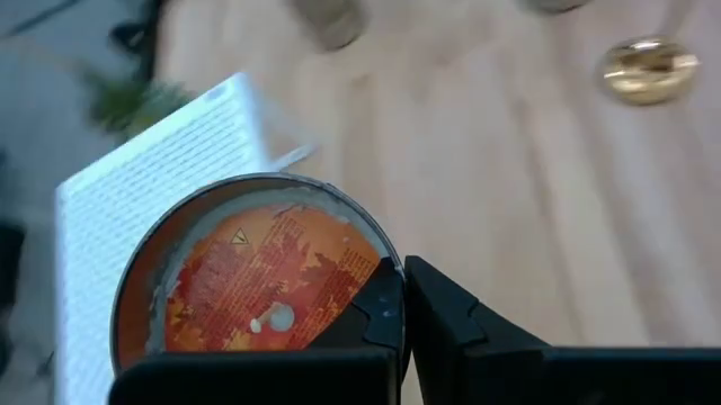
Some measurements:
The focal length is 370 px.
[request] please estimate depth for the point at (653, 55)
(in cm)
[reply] 32.9 centimeters
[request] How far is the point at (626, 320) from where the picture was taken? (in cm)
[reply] 28.4 centimeters
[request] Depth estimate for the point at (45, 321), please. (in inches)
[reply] 69.5 inches
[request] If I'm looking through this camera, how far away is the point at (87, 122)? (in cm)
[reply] 207.2 centimeters
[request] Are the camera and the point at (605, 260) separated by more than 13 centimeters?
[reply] yes
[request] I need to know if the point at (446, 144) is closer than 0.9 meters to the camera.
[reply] yes
